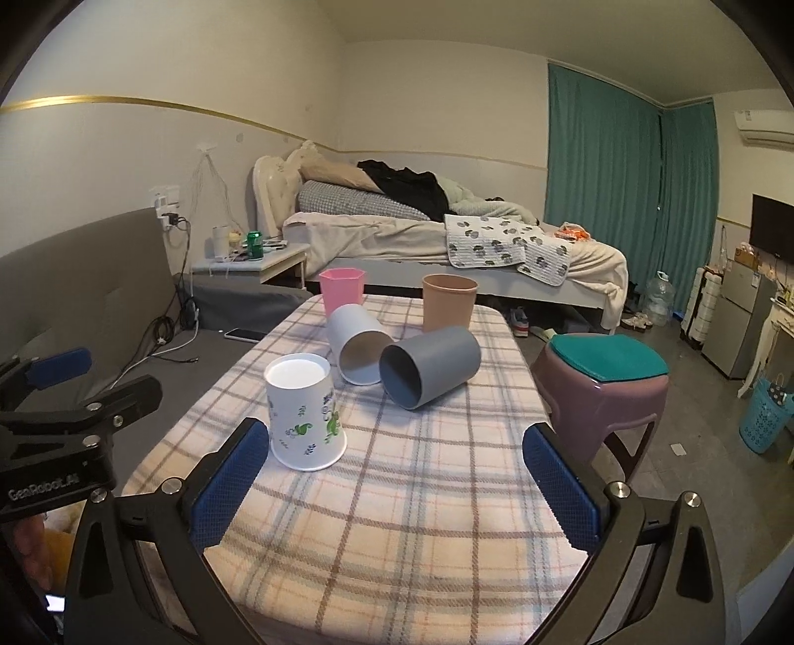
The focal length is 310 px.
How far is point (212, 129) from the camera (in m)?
0.98
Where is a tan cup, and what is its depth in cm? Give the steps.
Location: (448, 302)
Edge pixels: (423, 303), (474, 303)
Size in pixels = 474 - 423 = 51 px
True size ≈ 7.7 cm
Depth = focal length * true size / size in pixels = 310 * 7.7 / 51 = 46.8 cm
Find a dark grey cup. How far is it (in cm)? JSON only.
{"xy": [430, 366], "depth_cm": 29.4}
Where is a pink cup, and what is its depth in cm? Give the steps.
Location: (343, 290)
Edge pixels: (322, 294), (364, 285)
Size in pixels = sqrt((364 - 322)^2 + (294 - 285)^2) = 43 px
True size ≈ 6.5 cm
Depth = focal length * true size / size in pixels = 310 * 6.5 / 43 = 46.9 cm
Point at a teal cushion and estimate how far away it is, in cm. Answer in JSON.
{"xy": [610, 358], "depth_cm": 52.1}
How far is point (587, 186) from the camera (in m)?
2.48
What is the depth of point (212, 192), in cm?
111.7
